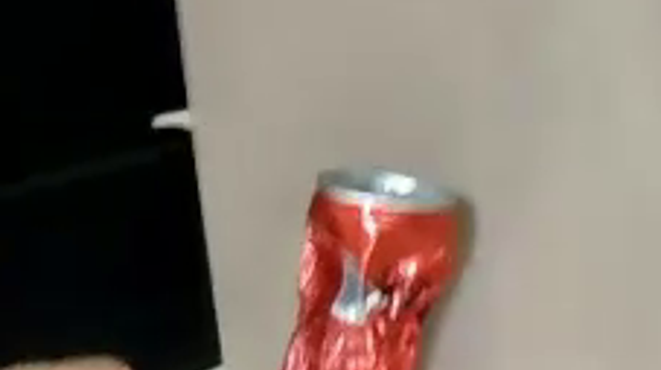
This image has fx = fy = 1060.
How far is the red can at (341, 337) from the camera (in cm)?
39.0
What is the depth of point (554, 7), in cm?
35.9
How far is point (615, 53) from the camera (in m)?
0.348
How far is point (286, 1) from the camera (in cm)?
42.8
